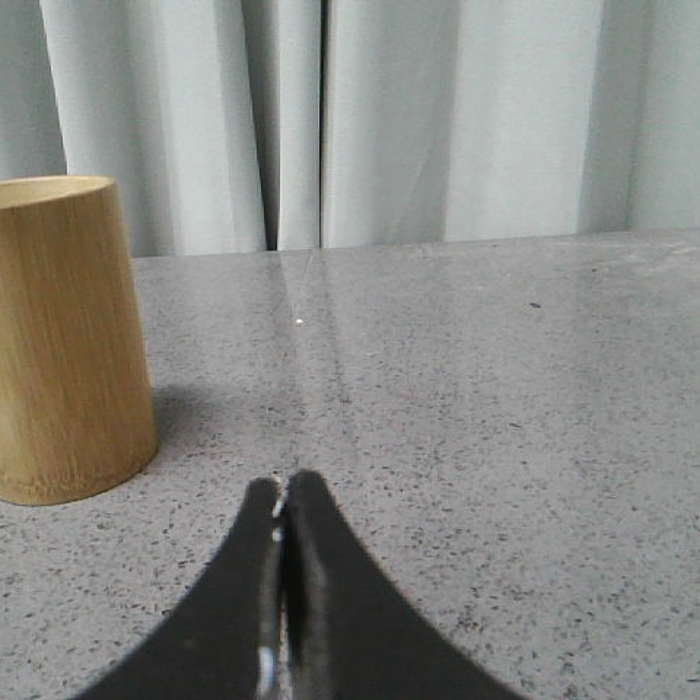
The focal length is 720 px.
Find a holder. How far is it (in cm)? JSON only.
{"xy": [38, 336], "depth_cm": 27.9}
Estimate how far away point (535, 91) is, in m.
0.626
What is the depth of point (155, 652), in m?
0.067
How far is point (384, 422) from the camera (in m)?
0.354
